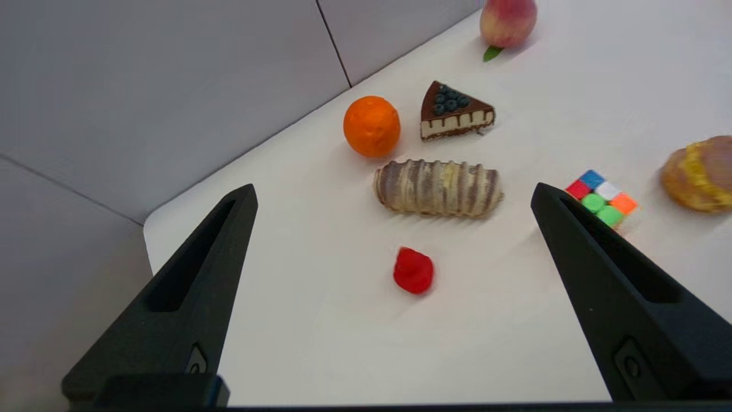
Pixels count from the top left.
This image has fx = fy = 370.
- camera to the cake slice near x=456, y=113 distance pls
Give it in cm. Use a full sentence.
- From the lens, the cake slice near x=456, y=113 is about 46.2 cm away.
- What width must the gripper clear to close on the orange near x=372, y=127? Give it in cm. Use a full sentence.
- Measured across, the orange near x=372, y=127 comes to 7.2 cm.
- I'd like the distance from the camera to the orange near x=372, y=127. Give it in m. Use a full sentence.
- The estimated depth of the orange near x=372, y=127 from the camera is 0.458 m.
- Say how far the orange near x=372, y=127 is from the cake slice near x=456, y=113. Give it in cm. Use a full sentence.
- The distance of the orange near x=372, y=127 from the cake slice near x=456, y=113 is about 10.7 cm.
